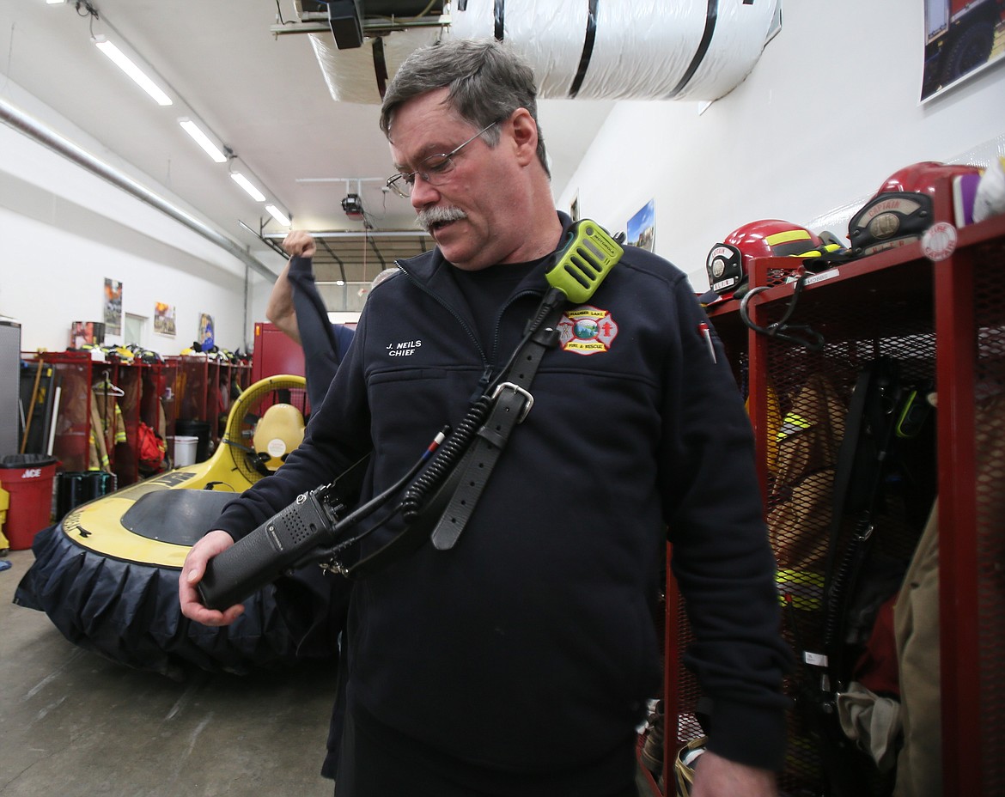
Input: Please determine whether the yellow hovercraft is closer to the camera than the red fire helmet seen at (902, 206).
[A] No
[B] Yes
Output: [A]
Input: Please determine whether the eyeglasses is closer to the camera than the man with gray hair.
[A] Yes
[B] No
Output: [B]
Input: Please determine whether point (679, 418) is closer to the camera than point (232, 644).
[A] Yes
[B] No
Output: [A]
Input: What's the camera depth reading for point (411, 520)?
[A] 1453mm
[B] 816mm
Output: [B]
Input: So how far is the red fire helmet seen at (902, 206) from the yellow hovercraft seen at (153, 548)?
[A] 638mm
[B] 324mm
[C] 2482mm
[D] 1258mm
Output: [C]
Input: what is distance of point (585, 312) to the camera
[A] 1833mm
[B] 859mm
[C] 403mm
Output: [B]
